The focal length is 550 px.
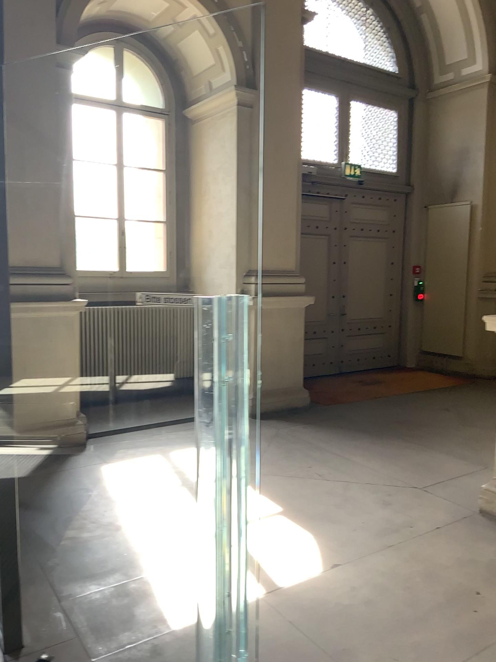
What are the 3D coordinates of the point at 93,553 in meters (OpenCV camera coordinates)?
(-0.86, 1.28, 3.08)

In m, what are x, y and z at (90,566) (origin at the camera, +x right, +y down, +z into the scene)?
(-0.84, 1.30, 2.95)

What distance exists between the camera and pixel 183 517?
3.53 metres

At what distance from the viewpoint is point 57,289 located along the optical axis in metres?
4.70

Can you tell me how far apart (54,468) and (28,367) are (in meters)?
0.94

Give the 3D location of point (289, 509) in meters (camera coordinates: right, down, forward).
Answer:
(0.28, 1.23, 3.66)

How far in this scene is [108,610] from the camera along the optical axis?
257 cm

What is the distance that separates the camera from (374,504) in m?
3.76

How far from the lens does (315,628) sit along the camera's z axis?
246 cm

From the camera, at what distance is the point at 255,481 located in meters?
4.12

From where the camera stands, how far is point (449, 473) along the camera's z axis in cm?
434

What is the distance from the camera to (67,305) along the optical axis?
15.6ft

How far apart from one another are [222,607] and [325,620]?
44.9 inches

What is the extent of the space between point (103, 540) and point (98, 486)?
765 mm

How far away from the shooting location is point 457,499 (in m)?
3.87

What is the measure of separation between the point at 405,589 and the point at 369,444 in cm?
226
